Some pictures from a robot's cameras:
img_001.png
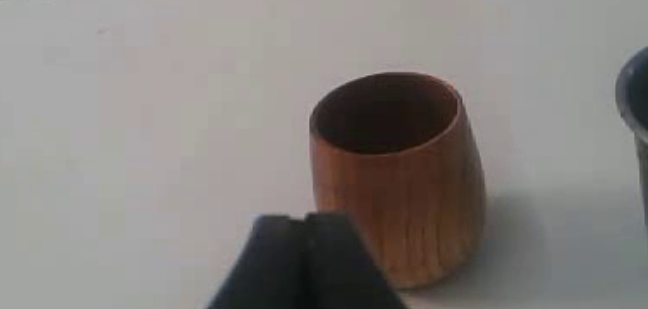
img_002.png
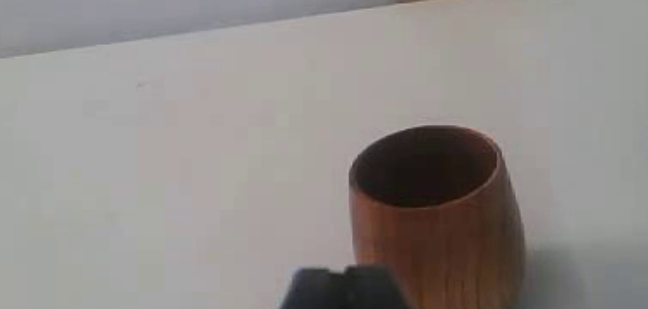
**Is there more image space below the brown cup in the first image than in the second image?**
yes

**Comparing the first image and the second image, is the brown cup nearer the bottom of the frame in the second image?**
yes

